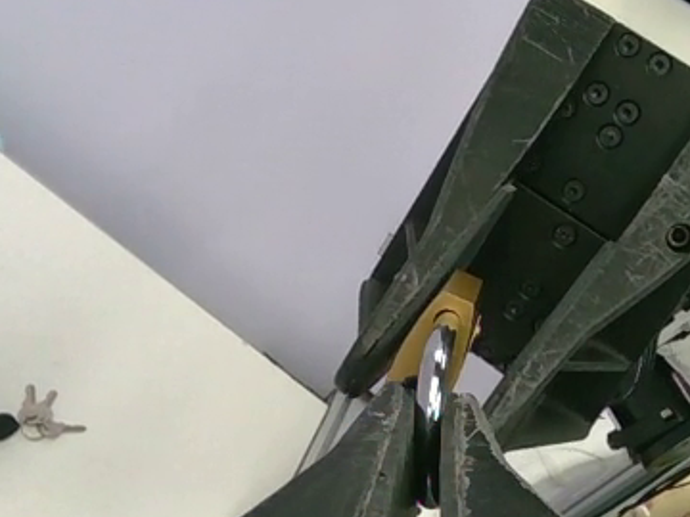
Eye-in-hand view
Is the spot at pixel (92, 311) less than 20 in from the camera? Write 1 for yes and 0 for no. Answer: 0
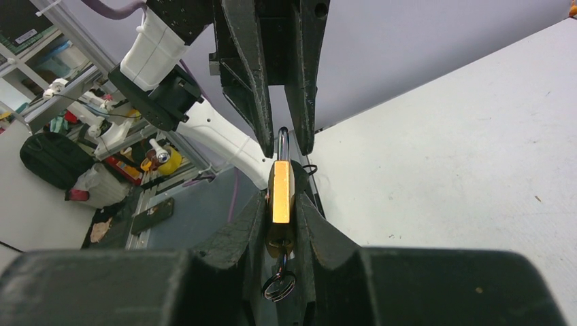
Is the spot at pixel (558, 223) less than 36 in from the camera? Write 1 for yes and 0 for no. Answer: 1
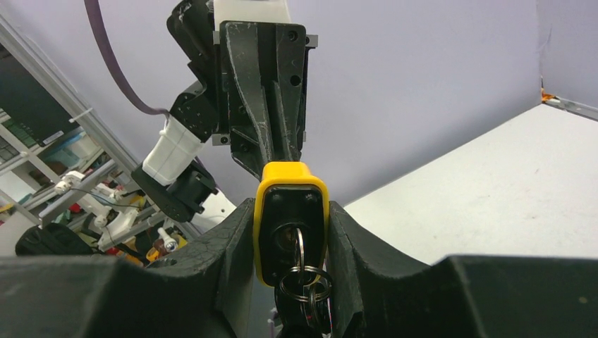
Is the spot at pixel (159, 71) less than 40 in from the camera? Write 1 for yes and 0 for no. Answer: 1
